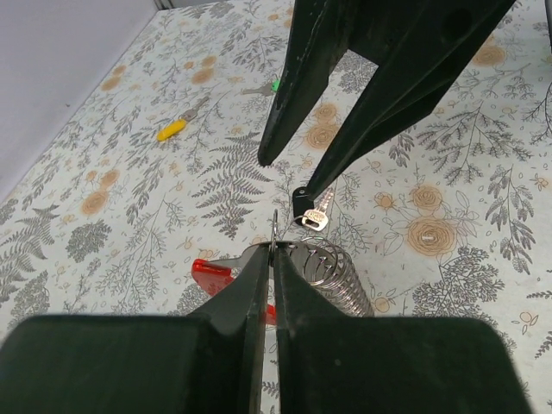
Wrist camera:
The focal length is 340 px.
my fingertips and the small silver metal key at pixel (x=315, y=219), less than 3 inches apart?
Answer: No.
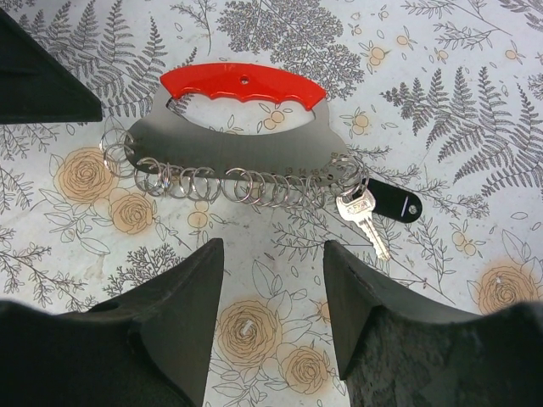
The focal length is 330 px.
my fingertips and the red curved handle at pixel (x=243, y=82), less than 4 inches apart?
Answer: No.
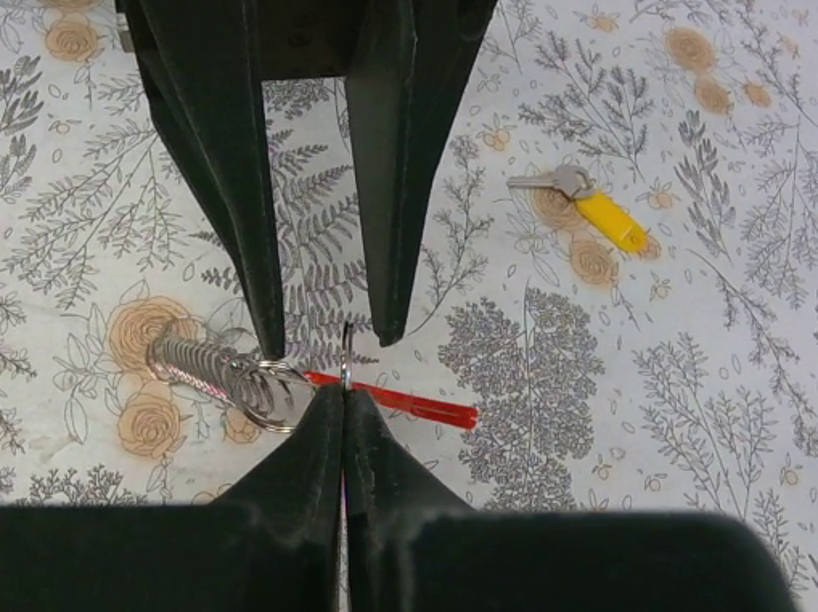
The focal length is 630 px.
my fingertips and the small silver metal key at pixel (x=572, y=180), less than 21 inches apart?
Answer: Yes.
